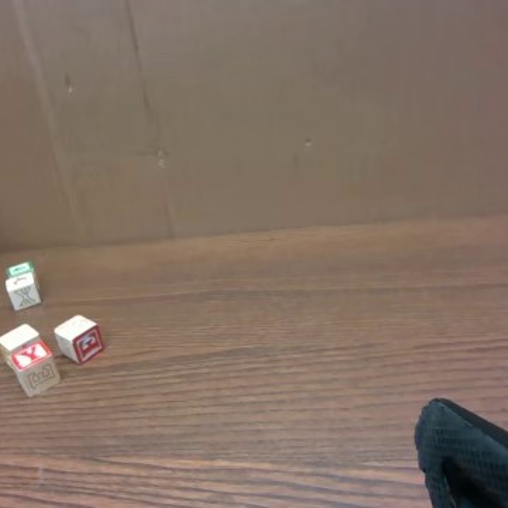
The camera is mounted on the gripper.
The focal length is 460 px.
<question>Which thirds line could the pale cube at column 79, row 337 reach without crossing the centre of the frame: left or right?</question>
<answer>Left.</answer>
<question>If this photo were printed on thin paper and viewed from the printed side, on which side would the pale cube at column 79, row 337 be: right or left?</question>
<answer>Left.</answer>
